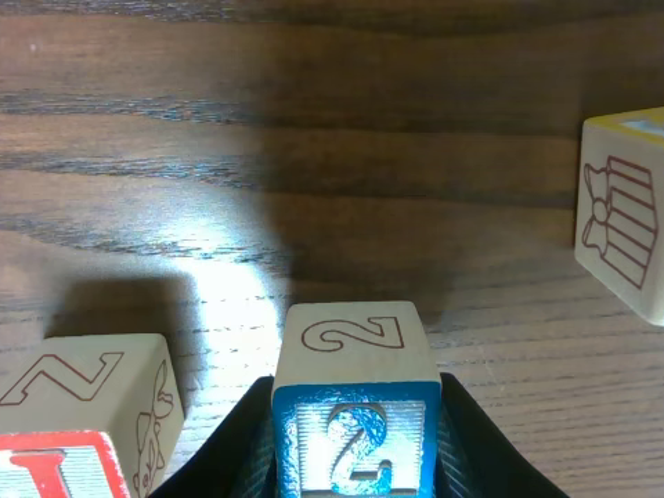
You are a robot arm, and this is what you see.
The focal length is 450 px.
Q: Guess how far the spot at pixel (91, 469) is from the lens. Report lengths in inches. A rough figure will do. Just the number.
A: 3
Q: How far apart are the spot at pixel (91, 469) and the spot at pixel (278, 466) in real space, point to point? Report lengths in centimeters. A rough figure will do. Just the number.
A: 3
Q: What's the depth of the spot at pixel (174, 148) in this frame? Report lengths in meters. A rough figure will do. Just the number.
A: 0.09
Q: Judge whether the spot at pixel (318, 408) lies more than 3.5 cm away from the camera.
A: Yes.
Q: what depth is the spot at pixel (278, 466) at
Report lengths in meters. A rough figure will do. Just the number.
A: 0.08
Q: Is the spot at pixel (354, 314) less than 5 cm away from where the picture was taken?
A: No.
